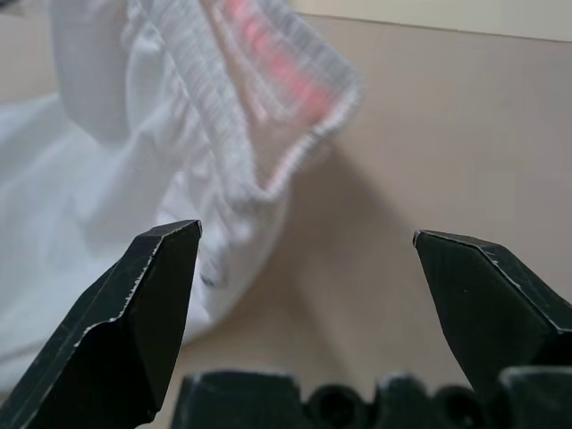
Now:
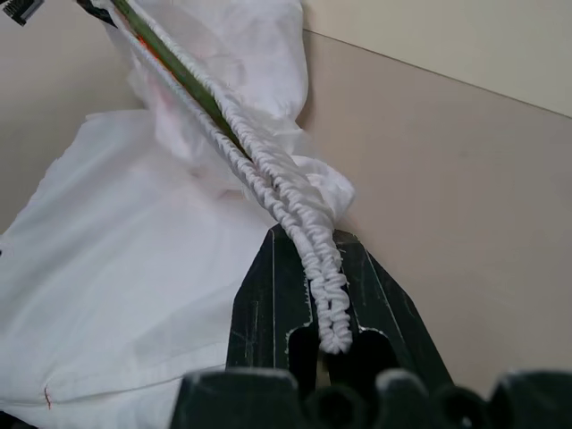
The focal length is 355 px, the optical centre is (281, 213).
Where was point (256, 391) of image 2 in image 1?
on the gripper
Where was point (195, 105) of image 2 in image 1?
moved
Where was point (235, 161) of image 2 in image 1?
moved
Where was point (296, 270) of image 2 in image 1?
on the gripper
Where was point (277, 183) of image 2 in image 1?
moved
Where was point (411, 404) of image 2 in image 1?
on the gripper
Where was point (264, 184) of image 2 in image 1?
moved
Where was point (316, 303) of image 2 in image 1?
on the gripper
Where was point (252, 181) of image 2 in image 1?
moved
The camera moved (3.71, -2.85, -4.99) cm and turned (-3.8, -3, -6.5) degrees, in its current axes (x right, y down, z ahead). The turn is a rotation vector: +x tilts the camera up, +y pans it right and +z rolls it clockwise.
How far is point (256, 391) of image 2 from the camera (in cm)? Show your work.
Same point in image 1: it moves with the camera, so can't triangulate
Depth by eye ≈ 5.2 cm
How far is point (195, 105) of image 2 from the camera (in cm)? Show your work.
Same point in image 1: it moved, so can't triangulate
Depth by eye ≈ 10.3 cm
